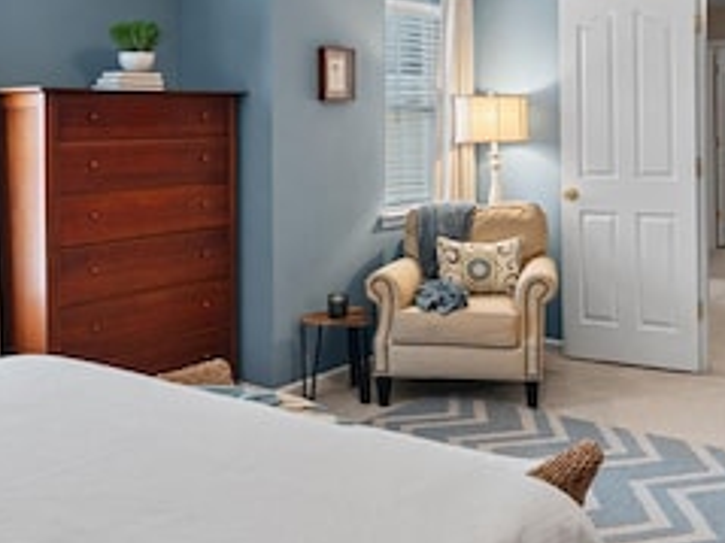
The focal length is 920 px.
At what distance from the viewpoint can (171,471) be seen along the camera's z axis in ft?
6.38

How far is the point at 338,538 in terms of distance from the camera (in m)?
1.61

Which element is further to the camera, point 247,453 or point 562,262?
point 562,262

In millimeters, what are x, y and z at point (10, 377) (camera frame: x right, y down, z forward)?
(-920, 260, 2659)

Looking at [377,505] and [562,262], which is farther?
[562,262]

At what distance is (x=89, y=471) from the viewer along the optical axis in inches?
77.5

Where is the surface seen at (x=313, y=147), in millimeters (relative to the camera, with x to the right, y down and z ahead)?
(-229, -638, 4630)

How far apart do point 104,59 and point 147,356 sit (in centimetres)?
143

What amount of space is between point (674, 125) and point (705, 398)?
1.38m

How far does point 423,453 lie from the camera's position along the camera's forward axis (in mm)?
1967

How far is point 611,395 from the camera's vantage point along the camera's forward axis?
4.44 metres

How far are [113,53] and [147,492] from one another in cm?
315

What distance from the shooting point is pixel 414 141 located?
5352 mm

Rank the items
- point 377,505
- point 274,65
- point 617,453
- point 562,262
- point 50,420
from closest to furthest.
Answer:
point 377,505 < point 50,420 < point 617,453 < point 274,65 < point 562,262

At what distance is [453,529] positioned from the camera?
64.0 inches

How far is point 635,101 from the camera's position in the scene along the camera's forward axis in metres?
4.74

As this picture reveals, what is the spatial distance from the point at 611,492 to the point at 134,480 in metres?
1.96

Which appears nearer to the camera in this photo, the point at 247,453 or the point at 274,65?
the point at 247,453

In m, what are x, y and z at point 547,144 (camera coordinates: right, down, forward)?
(1.09, -0.75, 5.21)

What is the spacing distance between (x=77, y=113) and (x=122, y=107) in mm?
219

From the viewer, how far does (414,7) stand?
5113 millimetres

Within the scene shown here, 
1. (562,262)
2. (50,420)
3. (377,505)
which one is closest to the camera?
(377,505)

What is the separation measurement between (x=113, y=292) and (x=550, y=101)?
8.47 feet
